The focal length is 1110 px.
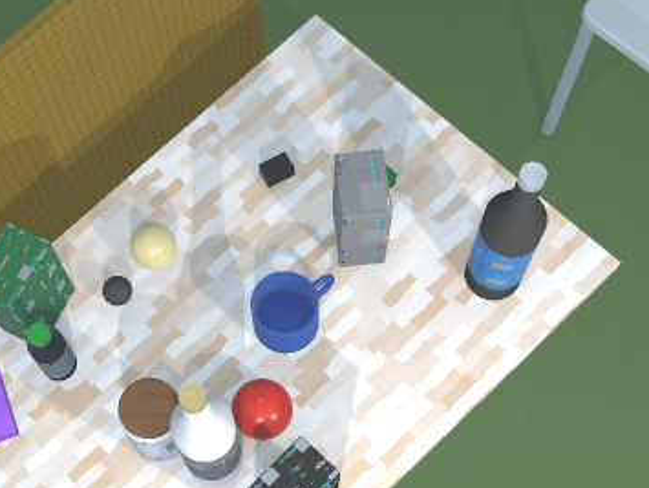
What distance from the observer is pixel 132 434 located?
4.457 ft

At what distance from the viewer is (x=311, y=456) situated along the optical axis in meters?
1.318

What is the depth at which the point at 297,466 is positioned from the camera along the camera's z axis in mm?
1312

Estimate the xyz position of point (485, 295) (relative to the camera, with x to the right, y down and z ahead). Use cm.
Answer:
(21.7, 7.1, 155.6)

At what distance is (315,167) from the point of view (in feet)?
5.412

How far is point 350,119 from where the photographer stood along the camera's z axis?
1.682 m

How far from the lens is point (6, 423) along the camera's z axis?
1456 mm

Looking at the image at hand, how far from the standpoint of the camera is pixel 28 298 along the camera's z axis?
1417mm

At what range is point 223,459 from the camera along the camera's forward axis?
133.9 centimetres

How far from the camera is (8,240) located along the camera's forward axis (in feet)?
4.631
